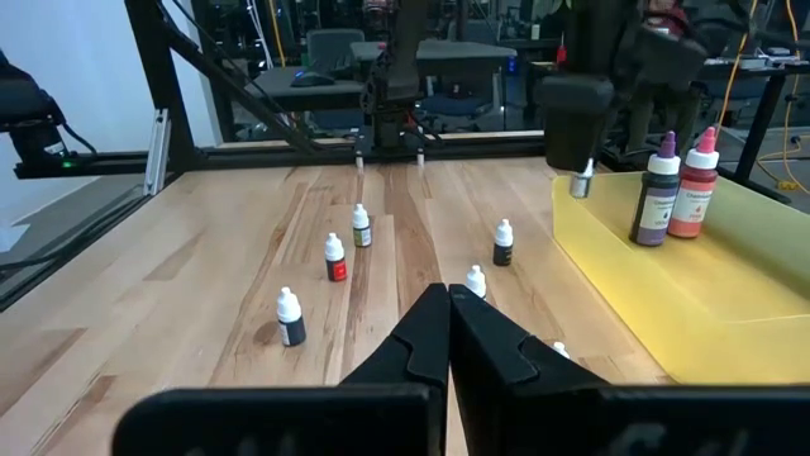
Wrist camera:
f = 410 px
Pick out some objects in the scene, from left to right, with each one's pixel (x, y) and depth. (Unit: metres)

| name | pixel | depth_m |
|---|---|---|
| red paint bottle | [336, 264] | 0.401 |
| purple paint bottle | [661, 181] | 0.420 |
| red paint bottle | [699, 175] | 0.430 |
| yellow plastic sheet | [729, 304] | 0.356 |

